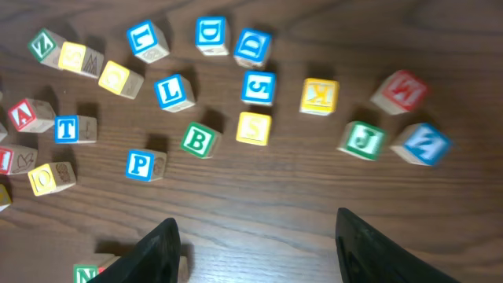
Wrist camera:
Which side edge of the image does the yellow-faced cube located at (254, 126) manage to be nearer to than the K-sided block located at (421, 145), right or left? left
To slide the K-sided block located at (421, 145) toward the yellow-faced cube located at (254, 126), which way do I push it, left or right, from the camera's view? left
